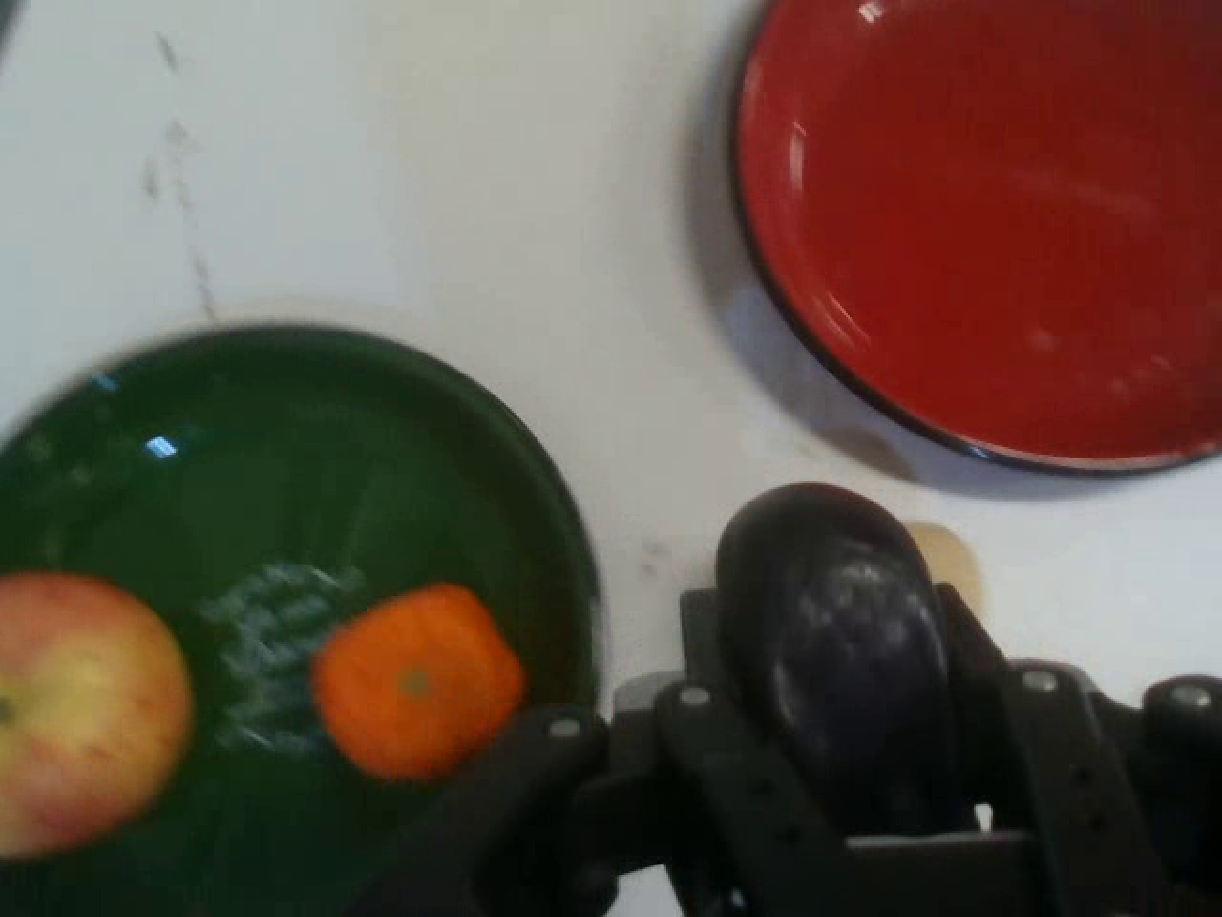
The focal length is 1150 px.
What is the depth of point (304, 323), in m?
0.419
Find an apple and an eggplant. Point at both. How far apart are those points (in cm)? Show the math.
Apple: at (84, 707), depth ≈ 32.0 cm
Eggplant: at (841, 660), depth ≈ 14.8 cm
Difference in the image plane ≈ 17.9 cm
Depth difference = 32.0 - 14.8 = 17.2 cm
Straight-line distance = √(difference in the image plane² + depth difference²) = √(17.9² + 17.2²) = 24.8 cm
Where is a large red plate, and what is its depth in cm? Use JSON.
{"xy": [993, 213], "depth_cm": 42.9}
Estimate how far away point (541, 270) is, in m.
0.427
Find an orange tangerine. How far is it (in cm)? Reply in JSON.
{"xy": [417, 679], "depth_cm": 34.4}
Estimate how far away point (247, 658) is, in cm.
39.0
